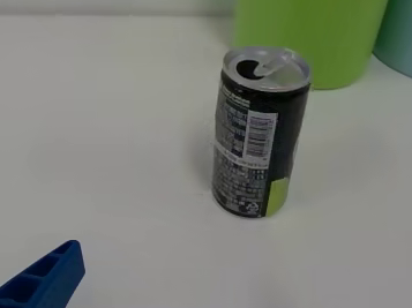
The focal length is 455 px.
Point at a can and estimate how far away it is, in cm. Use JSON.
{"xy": [260, 130], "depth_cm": 25.7}
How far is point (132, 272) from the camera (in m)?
0.256
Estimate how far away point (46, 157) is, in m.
0.332
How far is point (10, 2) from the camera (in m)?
0.515
